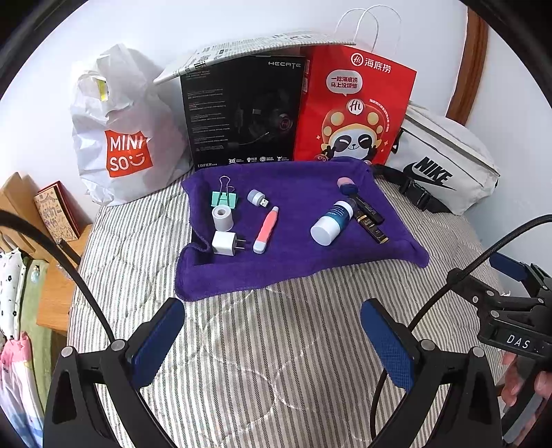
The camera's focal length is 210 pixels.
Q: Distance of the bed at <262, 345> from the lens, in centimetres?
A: About 22.8 centimetres.
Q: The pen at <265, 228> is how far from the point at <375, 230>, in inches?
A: My estimate is 7.2 inches.
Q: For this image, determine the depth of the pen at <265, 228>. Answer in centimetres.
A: Somewhere near 31.1 centimetres.
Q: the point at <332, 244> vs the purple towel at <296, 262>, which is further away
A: My answer is the point at <332, 244>.
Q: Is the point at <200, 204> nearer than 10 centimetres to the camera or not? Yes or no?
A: no
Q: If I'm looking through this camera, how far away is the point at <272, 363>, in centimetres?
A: Somewhere near 21.5 centimetres.
